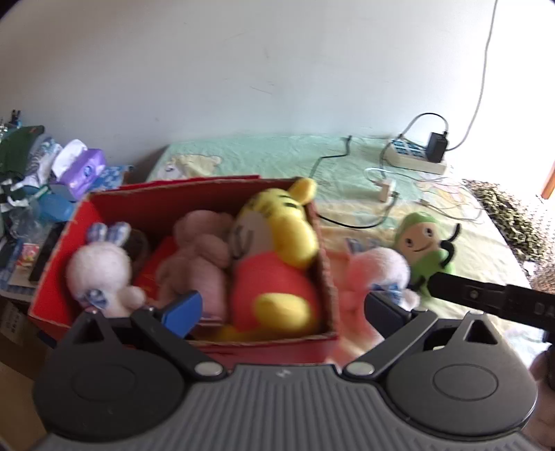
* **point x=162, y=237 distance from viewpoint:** 33.1 cm.
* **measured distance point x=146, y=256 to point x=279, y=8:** 56.4 cm.
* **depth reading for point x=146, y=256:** 30.1 cm.
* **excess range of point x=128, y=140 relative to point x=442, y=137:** 11.6 cm.
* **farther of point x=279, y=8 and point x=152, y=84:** Point x=152, y=84.
